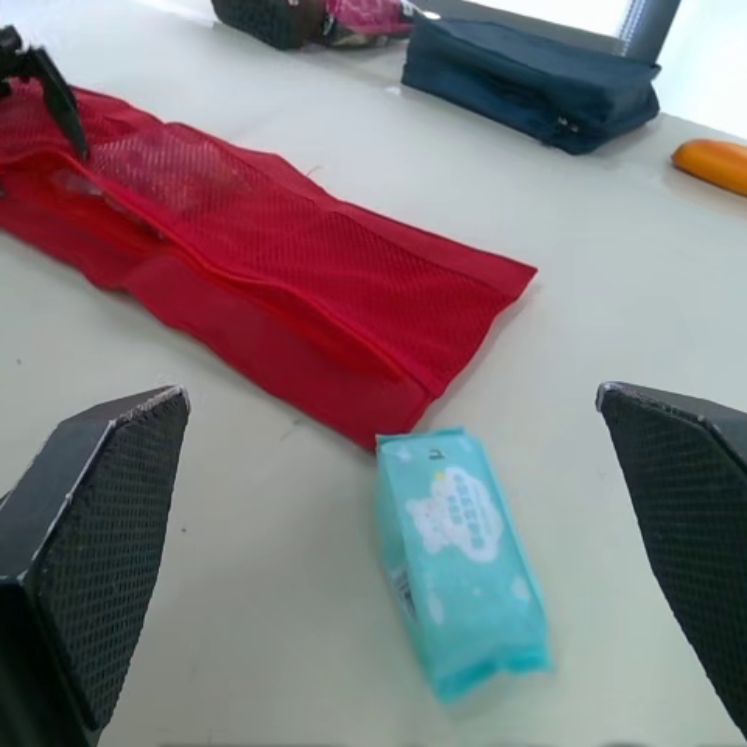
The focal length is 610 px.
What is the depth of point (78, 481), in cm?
6.5
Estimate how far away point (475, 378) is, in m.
0.30
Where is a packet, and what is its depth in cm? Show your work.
Pixel: (462, 561)
Edge pixels: (406, 434), (497, 673)
Size in the image = sqrt((497 - 406)^2 + (673 - 434)^2) = 256 px
Physical size: about 9.2 cm
Distance = focal length * physical size / size in the image = 610 * 9.2 / 256 = 21.9 cm
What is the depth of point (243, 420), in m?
0.26
